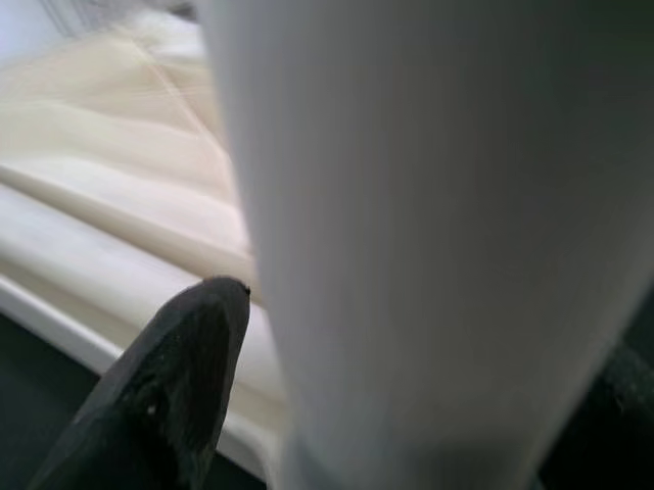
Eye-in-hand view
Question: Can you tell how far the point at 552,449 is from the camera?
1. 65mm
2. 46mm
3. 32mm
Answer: 1

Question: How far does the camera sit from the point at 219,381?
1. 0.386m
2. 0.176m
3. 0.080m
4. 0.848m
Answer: 3

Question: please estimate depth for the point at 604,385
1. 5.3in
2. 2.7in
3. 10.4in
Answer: 2

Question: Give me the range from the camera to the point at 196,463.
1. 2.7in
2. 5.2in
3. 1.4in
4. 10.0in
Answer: 1

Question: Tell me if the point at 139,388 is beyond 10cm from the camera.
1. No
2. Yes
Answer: 1

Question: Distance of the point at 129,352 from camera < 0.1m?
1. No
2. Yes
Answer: 2

